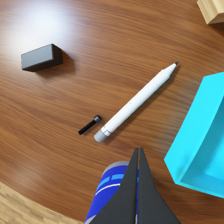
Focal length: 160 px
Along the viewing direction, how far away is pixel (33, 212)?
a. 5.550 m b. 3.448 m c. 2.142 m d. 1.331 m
d. 1.331 m
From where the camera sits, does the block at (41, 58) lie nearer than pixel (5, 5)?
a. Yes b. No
a. Yes
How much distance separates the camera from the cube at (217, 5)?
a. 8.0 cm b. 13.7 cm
b. 13.7 cm
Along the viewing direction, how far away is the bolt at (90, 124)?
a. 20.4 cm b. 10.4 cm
a. 20.4 cm
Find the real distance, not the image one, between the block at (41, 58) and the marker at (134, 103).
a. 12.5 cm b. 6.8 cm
a. 12.5 cm
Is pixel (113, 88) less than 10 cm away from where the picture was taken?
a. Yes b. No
b. No
